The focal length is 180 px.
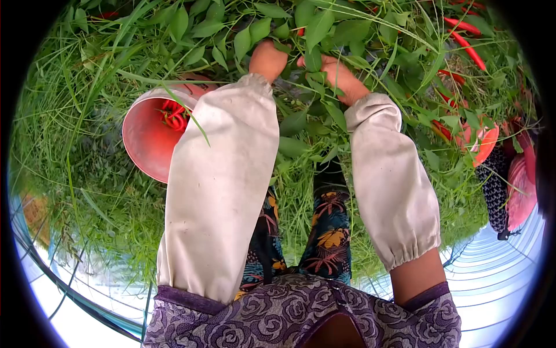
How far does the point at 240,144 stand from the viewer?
0.19m

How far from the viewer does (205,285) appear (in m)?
0.14

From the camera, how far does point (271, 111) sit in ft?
0.84

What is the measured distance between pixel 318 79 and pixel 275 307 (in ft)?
1.14

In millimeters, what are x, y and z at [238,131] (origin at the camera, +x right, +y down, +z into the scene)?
(-46, -49, 193)

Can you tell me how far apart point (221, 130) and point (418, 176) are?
26.3 cm

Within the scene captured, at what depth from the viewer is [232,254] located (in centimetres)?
15.9

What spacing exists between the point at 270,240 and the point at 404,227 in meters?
0.37

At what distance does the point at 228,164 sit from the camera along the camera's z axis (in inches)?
7.16

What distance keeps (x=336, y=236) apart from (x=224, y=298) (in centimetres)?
45.4

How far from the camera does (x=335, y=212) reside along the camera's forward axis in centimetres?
57.0

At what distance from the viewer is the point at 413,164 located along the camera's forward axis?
19.3cm

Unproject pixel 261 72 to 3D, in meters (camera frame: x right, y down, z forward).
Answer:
(-0.030, -0.173, 0.266)

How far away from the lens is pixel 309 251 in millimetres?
541

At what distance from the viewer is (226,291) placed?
0.15 metres

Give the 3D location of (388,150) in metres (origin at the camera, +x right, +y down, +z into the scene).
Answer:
(0.162, -0.037, 0.227)

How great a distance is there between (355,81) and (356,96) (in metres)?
0.03
